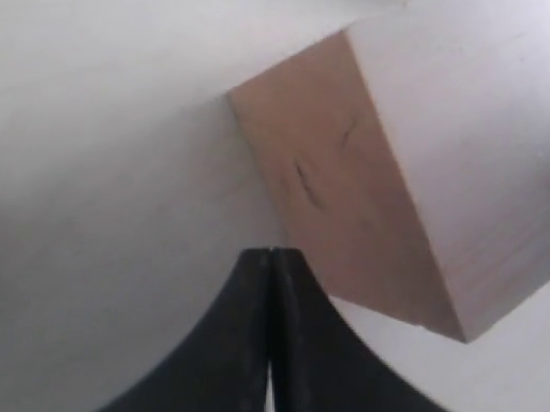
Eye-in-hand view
How much do I need to move up or down, in my own frame, to center the gripper on the wood cube at pixel <433, 145>?
[a] up 0.03 meters [b] down 0.03 meters
=> a
Should the hand be moved left or right to match up with the wood cube at pixel <433, 145>?
[a] right [b] left
=> a
Need depth of the wood cube at pixel <433, 145> from the camera.
[a] 0.11 meters [b] 0.08 meters [c] 0.06 meters
=> a
